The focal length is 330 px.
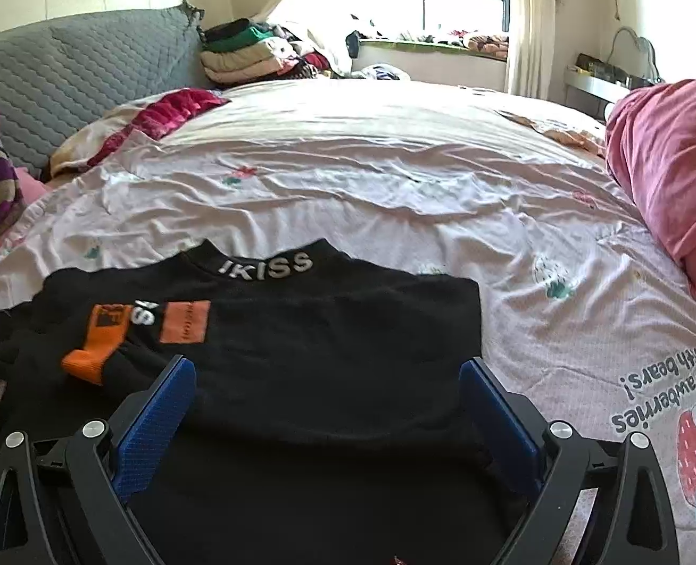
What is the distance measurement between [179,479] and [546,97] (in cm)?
311.6

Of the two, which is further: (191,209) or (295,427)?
(191,209)

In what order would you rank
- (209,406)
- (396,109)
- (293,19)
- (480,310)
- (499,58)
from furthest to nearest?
(499,58) → (293,19) → (396,109) → (480,310) → (209,406)

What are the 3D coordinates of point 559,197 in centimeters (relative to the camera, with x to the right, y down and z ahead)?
(34.0, -13.0, 43.0)

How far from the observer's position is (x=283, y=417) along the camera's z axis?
0.194 m

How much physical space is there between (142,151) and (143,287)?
1.663ft

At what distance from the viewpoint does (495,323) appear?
26.0cm

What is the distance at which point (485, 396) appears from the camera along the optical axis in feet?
0.305

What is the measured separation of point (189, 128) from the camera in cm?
81.9

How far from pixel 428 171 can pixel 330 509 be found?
0.480 m

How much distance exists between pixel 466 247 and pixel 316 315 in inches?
7.10

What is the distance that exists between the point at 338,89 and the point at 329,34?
127.3cm

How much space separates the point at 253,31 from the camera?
136.9 cm

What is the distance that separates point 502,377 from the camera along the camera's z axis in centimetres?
21.7

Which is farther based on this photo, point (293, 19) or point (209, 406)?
point (293, 19)

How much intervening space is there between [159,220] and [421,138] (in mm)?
535

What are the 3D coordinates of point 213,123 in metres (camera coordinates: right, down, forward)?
(-0.396, -0.474, 0.832)

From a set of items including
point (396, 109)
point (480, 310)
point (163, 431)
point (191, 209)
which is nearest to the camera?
point (163, 431)

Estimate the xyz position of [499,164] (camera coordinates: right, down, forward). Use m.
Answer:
(0.271, -0.204, 0.505)

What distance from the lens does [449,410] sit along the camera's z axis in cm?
19.5

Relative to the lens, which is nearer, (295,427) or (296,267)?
(295,427)

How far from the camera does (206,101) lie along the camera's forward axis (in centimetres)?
97.6

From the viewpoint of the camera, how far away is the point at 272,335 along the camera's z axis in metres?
0.251
